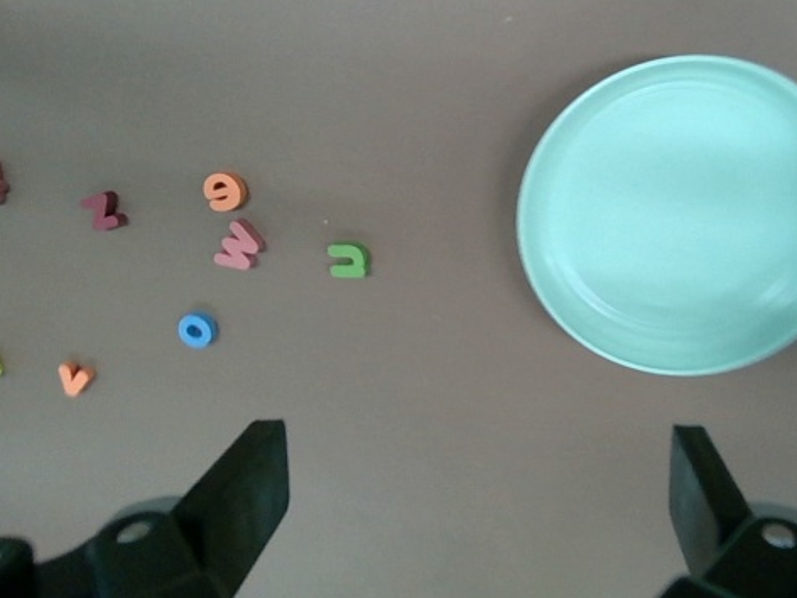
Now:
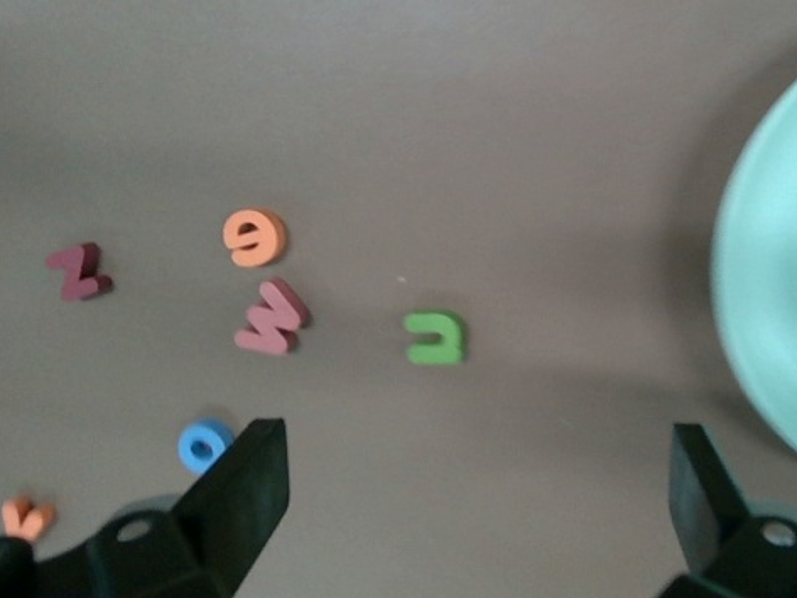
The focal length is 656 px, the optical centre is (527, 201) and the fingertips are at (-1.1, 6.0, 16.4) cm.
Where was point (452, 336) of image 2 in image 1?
[359, 259]
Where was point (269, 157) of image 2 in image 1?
[233, 136]
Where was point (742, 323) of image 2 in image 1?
[537, 257]
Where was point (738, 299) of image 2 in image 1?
[533, 241]
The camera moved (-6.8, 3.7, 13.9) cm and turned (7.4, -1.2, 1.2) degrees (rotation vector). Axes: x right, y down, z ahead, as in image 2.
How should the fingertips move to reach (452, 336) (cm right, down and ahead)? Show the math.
Match in image 1: (359, 259)
Lens distortion: small
With the camera's turn undone = (359, 259) rotated by (-7.4, 1.2, -1.2) degrees = (372, 349)
Shift in x = 372 - 452 = -80 px
Pixels from centre = 372 - 527 = -155 px
Depth = (focal length * move right - pixels from centre * move ahead) / shift = (656 * (-6.8) - (-155) * 13.9) / (-80) = (-4460.8 - (-2154.5)) / (-80) = -2306.3 / (-80) = 28.8 cm
Right of the camera = (x - centre x) * depth / focal length = (452 - 527) * 28.8 / 656 = -3.3 cm
Down from the camera = (y - centre y) * depth / focal length = (336 - 201) * 28.8 / 656 = 5.9 cm
Offset = (right, down, depth) - fingertips = (-3.3, 5.9, 28.8) - (-1.1, 6.0, 16.4) = (-2.2, -0.1, 12.4) cm
Would closing now pinch that exact spot? no
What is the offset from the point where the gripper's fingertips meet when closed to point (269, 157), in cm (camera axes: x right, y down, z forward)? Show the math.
Match in image 1: (233, 136)
Lens distortion: small
With the camera's turn undone = (233, 136) rotated by (-7.4, 1.2, -1.2) degrees = (250, 227)
Shift in y = 227 - 157 = 70 px
Pixels from centre = 227 - 201 = 26 px
Depth = (focal length * move down - pixels from centre * move ahead) / shift = (656 * 3.7 - 26 * 13.9) / 70 = (2427.2 - 361.4) / 70 = 2065.8 / 70 = 29.5 cm
Right of the camera = (x - centre x) * depth / focal length = (269 - 527) * 29.5 / 656 = -11.6 cm
Down from the camera = (y - centre y) * depth / focal length = (157 - 201) * 29.5 / 656 = -2.0 cm
Offset = (right, down, depth) - fingertips = (-11.6, -2.0, 29.5) - (-1.1, 6.0, 16.4) = (-10.5, -8.0, 13.1) cm
Would closing now pinch that exact spot? no
